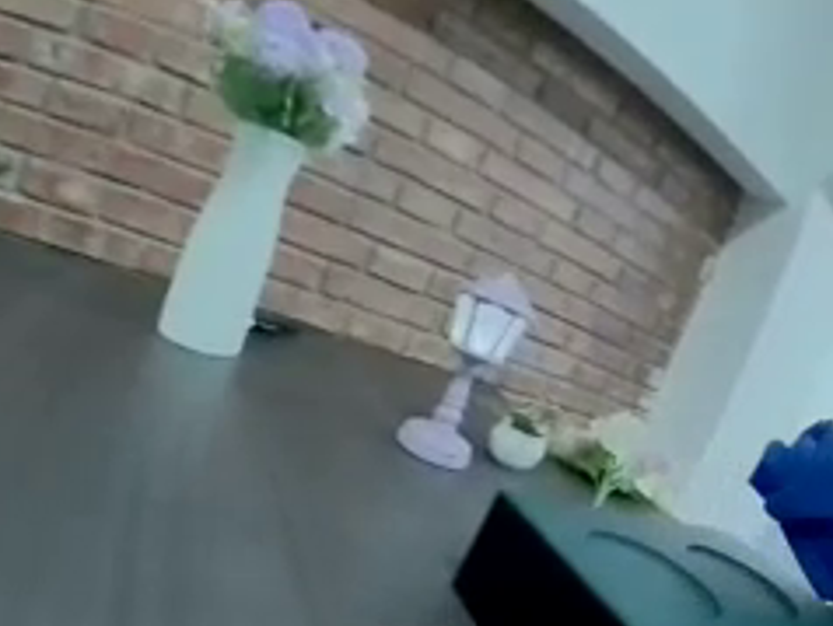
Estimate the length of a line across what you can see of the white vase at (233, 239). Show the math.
Real size ≈ 8.4 cm
Opposite edges: (192, 226), (272, 253)
Size in pixels = √((272 − 192)² + (253 − 226)²) = 84 px
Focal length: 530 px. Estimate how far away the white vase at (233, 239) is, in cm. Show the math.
Depth = focal length × real size / size in pixels = 530 × 8.4 / 84 = 53.0 cm
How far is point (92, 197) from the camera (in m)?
0.67
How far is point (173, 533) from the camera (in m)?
0.24
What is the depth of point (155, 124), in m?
0.67
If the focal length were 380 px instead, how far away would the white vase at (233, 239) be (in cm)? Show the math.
Depth = focal length × real size / size in pixels = 380 × 8.4 / 84 = 38.0 cm
